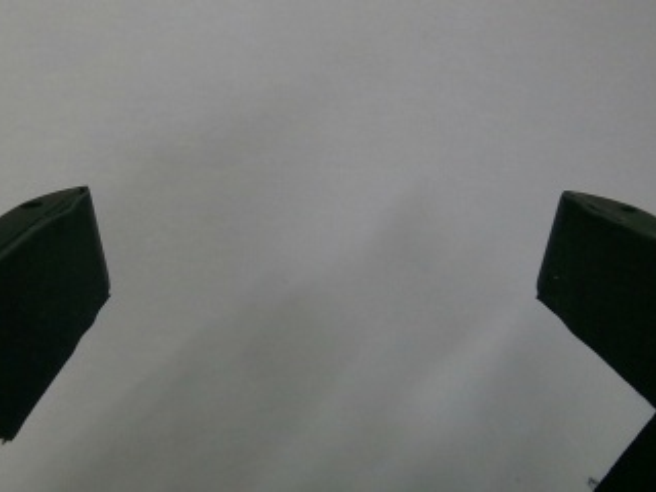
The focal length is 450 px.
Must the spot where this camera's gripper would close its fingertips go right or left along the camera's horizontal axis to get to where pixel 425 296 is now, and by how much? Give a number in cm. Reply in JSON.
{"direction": "right", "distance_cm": 3.4}

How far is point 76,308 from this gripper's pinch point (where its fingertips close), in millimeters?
55

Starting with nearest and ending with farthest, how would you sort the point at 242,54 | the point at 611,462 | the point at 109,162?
the point at 611,462, the point at 109,162, the point at 242,54

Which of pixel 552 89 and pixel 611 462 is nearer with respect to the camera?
pixel 611 462

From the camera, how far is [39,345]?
0.067m

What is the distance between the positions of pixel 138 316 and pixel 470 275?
0.353ft

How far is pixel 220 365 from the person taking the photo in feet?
0.434

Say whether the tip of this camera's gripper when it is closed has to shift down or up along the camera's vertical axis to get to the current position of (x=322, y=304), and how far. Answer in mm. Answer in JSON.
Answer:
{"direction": "down", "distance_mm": 23}

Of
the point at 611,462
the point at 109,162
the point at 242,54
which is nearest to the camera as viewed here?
the point at 611,462

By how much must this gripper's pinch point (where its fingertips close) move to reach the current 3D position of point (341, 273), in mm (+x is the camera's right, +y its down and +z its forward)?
(7, 14, 38)

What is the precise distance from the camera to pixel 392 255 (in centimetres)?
15.0

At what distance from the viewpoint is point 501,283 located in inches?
5.86

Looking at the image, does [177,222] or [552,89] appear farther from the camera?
[552,89]

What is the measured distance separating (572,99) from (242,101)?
12.9 cm

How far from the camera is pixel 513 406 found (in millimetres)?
135

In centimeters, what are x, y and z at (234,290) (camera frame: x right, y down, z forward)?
(-3.0, 1.4, 14.1)

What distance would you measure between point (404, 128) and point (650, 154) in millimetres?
92

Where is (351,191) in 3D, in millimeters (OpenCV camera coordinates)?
(8, -19, 158)

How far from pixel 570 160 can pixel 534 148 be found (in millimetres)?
14

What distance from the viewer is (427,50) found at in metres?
0.186

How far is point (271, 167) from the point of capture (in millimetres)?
160

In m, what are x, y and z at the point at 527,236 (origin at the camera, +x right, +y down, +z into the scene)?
(0.068, -0.003, 0.156)

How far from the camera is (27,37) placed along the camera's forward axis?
0.176 meters

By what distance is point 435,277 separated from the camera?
5.83 inches

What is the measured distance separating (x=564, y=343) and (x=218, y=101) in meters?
0.147

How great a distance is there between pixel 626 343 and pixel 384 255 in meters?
0.081

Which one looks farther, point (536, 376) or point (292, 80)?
point (292, 80)
